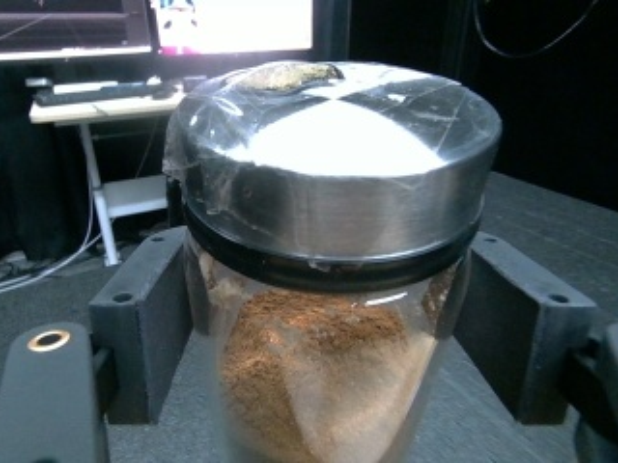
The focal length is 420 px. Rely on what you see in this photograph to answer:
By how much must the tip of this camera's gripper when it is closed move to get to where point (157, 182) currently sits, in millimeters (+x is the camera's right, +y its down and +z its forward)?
(-577, -194, 1438)

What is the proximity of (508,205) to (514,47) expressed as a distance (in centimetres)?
93.1

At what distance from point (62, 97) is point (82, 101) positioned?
7.8 centimetres

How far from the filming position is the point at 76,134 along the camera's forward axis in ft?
5.086

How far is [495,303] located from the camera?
8.7 centimetres

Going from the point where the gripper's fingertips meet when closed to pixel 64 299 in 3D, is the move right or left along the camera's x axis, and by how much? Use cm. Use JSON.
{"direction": "left", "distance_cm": 15.5}

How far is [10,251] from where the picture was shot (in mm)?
1628

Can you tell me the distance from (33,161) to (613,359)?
6.138ft

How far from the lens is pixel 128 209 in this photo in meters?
1.518

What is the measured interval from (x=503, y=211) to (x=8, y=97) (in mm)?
1705

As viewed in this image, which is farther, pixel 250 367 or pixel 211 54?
pixel 211 54

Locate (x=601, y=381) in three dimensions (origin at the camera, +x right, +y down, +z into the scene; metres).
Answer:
(0.044, 0.023, 0.067)

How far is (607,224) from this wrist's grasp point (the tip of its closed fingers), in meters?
0.376

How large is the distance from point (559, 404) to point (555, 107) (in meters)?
1.208

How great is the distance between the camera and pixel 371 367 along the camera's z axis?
0.077m

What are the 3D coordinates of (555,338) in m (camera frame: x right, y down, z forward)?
(0.043, 0.019, 0.076)

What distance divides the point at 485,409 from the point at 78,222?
180.9 cm

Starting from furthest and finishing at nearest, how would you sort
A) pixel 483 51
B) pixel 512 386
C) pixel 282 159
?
pixel 483 51, pixel 512 386, pixel 282 159

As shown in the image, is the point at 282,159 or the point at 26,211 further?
the point at 26,211

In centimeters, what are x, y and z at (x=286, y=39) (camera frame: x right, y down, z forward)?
(-9.8, -82.5, 179.5)

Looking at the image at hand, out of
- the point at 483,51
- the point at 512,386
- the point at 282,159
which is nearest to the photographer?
the point at 282,159

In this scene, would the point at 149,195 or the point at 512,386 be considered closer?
the point at 512,386

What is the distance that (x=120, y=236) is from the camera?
70.61 inches

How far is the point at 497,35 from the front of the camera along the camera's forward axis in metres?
1.184

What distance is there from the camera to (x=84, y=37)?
56.06 inches

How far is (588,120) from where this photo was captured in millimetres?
1035

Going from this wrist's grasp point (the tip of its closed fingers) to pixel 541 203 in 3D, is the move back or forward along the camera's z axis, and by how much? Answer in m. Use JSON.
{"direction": "forward", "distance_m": 0.310}
